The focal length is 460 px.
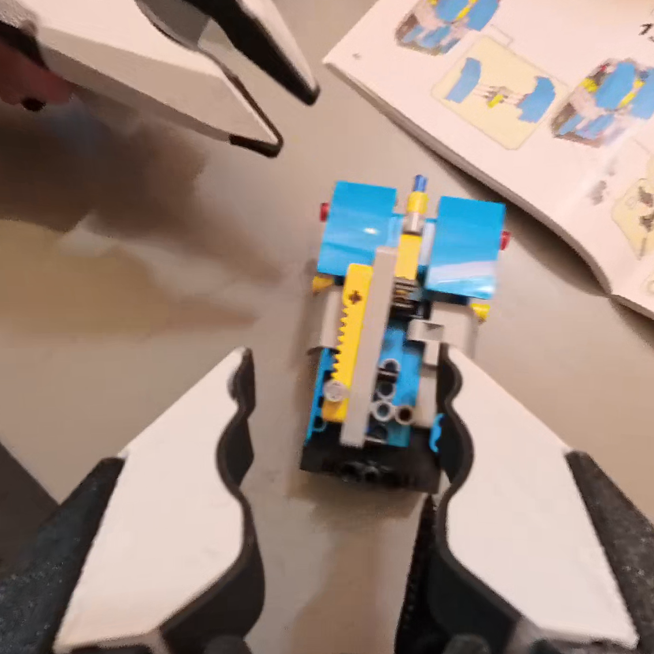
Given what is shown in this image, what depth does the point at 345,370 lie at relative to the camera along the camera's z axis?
0.537 feet

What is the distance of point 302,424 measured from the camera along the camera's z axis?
21.6 centimetres

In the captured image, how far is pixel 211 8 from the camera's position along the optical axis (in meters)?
0.16

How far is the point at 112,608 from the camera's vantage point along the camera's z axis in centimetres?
6.1

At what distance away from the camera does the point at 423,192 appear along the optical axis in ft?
0.60

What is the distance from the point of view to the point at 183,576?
6.5cm

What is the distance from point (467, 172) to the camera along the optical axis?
0.769ft

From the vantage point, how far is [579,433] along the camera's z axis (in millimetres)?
204

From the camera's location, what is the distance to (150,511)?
7.7cm
